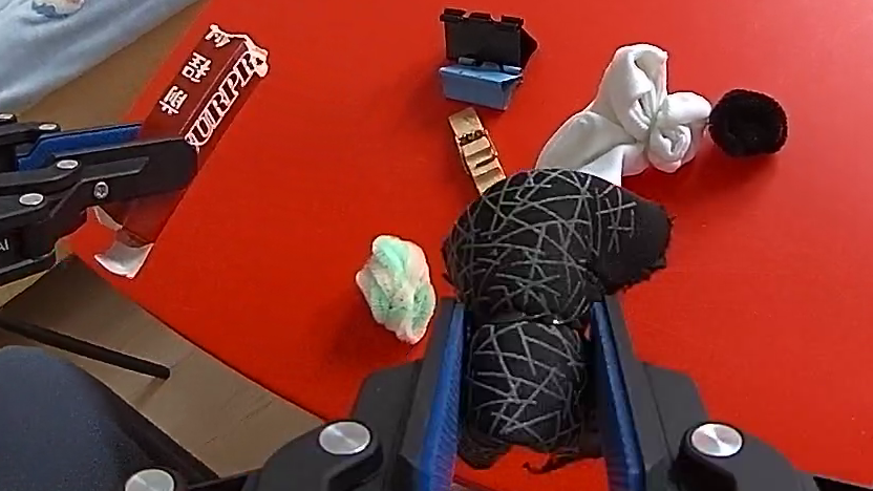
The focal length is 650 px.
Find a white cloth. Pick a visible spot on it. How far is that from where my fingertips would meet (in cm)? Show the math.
Where the fingertips would meet: pixel (528, 337), depth ≈ 12.9 cm
White cloth: pixel (637, 126), depth ≈ 21.5 cm
Forward = object depth − fingertip depth = 21.5 − 12.9 = 8.6 cm
Right of the fingertips ≈ 3.7 cm
Down from the fingertips ≈ -4.8 cm
Distance = √(forward² + right² + down²) = √(8.6² + 3.7² + (-4.8)²) = 10.5 cm
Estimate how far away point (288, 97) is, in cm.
31.4
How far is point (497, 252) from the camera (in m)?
0.117
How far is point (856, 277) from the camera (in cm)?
20.3
